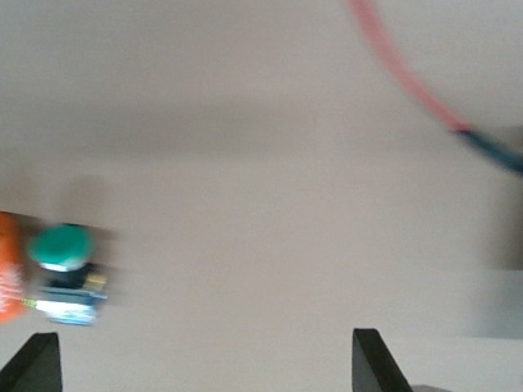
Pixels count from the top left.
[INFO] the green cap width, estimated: 43 mm
